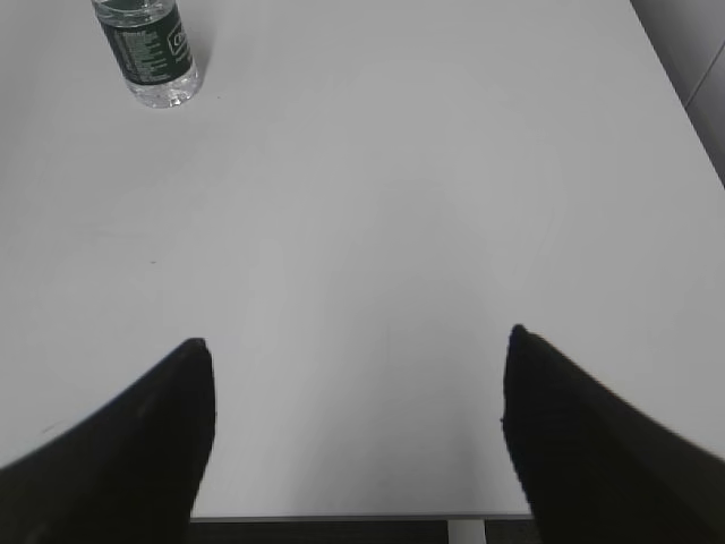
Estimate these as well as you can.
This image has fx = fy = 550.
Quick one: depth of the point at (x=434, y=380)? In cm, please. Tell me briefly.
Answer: 34.7 cm.
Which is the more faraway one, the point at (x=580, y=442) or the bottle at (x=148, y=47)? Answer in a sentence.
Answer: The bottle at (x=148, y=47) sits farther back.
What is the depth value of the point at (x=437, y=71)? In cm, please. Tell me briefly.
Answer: Roughly 52.1 cm from the viewpoint.
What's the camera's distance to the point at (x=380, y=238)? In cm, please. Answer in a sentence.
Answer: I'd estimate 40.9 cm.
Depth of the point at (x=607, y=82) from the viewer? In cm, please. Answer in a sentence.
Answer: It's about 51.7 cm away.
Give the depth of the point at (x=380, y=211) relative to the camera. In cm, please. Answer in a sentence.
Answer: It's 42.4 cm away.
